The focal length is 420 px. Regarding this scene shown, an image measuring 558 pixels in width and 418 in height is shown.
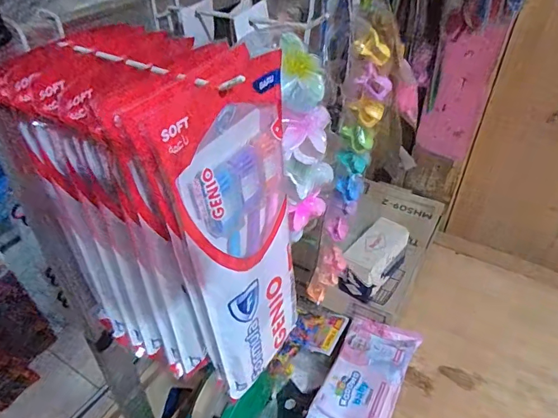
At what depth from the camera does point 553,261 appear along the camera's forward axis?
80.9cm

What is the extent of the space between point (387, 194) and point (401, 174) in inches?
2.23

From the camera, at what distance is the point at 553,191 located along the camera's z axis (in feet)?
2.48

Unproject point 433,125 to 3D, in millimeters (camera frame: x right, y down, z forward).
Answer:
(280, -151, 765)

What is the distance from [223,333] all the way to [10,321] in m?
0.82

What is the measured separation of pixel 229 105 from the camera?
0.736 ft

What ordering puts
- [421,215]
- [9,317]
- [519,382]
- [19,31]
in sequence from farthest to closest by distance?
[9,317] > [421,215] > [519,382] > [19,31]

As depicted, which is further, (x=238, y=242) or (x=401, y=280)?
(x=401, y=280)

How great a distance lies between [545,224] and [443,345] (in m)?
0.32

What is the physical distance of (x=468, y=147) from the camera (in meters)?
0.78

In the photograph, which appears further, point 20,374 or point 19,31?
point 20,374

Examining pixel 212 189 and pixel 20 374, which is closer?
pixel 212 189

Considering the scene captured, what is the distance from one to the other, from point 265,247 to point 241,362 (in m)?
0.09

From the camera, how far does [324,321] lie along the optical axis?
68.5 cm

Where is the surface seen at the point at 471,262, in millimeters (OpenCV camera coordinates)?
(384, 107, 844)

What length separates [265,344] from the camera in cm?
33.0

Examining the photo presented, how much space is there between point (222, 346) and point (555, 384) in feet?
1.98

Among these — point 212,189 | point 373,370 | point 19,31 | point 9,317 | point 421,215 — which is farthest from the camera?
point 9,317

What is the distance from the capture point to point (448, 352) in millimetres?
684

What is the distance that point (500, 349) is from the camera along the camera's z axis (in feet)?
2.30

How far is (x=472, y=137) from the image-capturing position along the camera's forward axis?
76.8cm

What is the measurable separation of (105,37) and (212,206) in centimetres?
13.5

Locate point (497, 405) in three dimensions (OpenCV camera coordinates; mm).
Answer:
(322, 290, 624)
